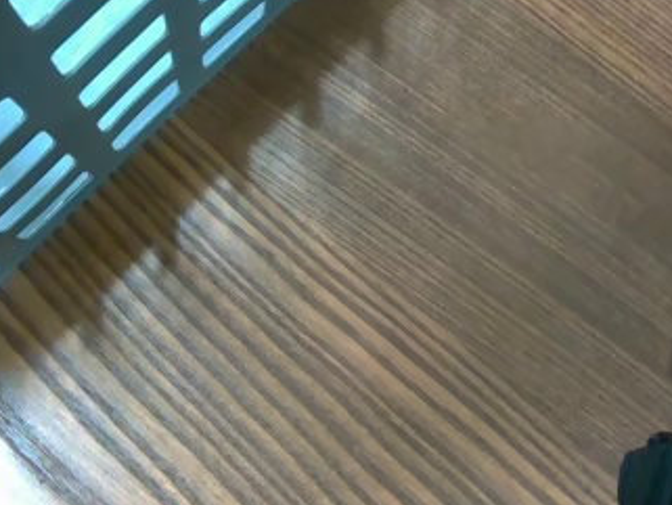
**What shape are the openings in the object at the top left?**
rounded rectangular slots

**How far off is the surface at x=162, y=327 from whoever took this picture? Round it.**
Roughly 9 in from the viewpoint.

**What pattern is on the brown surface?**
striped wood grain

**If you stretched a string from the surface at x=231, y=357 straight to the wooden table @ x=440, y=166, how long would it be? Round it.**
The distance is about 4 in.

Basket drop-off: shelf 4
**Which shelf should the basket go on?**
The basket should go on shelf 4.

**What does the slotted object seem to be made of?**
It seems to be made of plastic.

